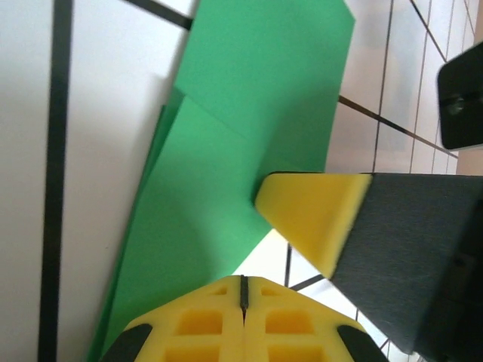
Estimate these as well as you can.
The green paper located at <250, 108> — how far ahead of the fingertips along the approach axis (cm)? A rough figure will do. 4 centimeters along the approach axis.
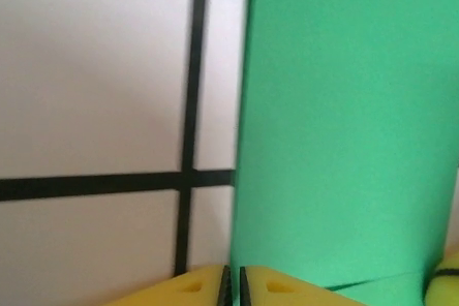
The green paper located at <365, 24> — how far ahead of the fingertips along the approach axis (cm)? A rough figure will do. 4 centimeters along the approach axis.
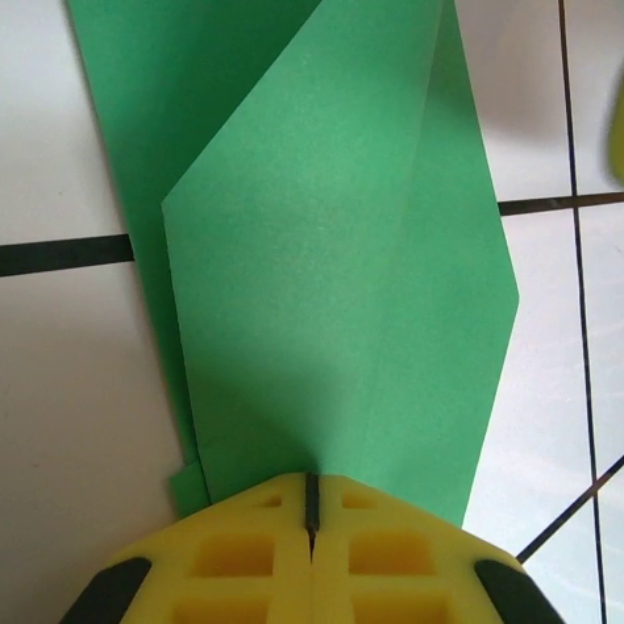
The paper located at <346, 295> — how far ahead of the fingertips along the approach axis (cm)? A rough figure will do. 2 centimeters along the approach axis.
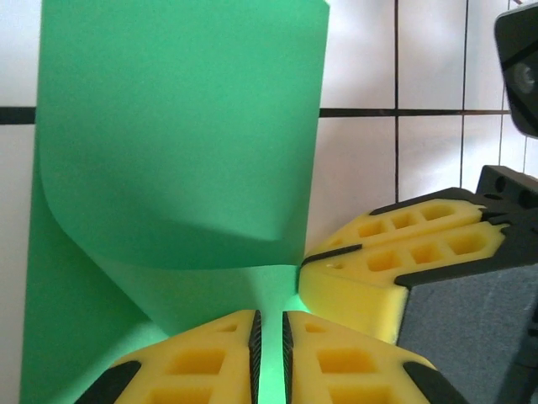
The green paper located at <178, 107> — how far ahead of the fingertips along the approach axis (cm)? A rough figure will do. 3 centimeters along the approach axis.
